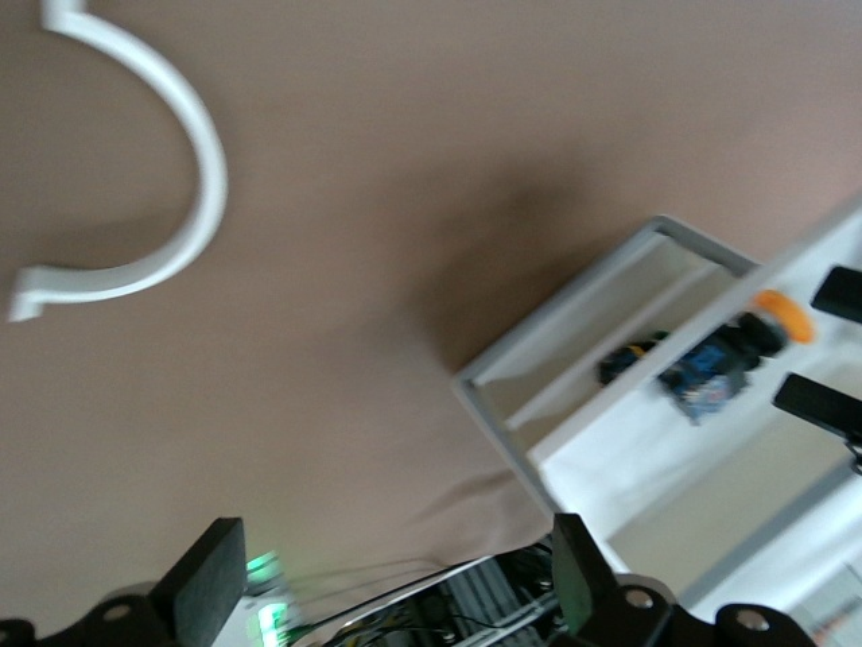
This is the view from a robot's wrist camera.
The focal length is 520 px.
Prompt: Which direction, left or right, aligns the end effector with the white curved clip near x=41, y=283?
Response: Left

Prompt: Say the depth of the white curved clip near x=41, y=283. Answer in centimetres.
Response: Approx. 31.5cm

Prompt: The white curved clip near x=41, y=283: how far above or below the gripper axis, as the wrist camera sees it (centimetres)?
Response: Up by 7.7cm

